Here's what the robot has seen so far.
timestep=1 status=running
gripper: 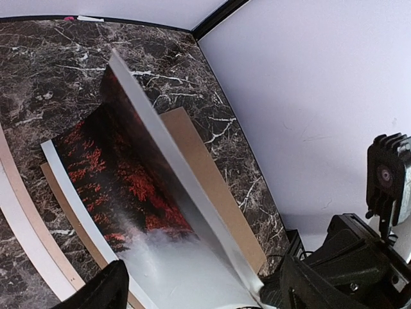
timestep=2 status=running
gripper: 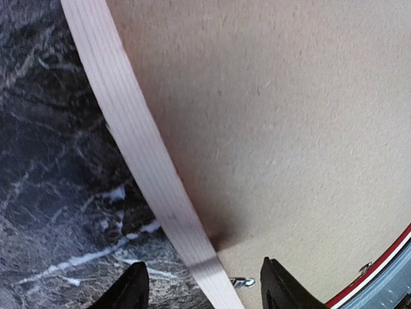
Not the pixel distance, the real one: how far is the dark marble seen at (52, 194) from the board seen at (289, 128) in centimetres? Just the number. 12.0
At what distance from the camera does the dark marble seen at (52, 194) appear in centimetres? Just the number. 9.0
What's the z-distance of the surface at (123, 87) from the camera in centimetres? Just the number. 7.8
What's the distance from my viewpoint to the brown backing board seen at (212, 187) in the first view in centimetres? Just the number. 43.7
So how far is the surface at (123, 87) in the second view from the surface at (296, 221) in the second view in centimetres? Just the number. 11.6
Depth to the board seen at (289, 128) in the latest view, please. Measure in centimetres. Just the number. 10.0
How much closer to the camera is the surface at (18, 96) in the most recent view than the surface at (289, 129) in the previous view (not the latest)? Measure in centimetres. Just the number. 51.5
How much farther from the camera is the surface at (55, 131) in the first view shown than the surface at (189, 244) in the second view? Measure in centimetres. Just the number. 15.7
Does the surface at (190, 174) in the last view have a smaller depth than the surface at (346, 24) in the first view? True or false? True
